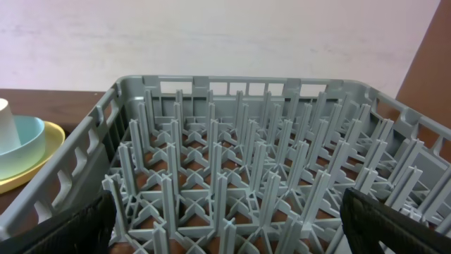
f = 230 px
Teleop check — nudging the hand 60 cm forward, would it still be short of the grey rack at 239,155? no
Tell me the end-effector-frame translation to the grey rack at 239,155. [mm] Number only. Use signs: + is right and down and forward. [26, 133, 257]
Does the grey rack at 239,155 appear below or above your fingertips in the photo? above
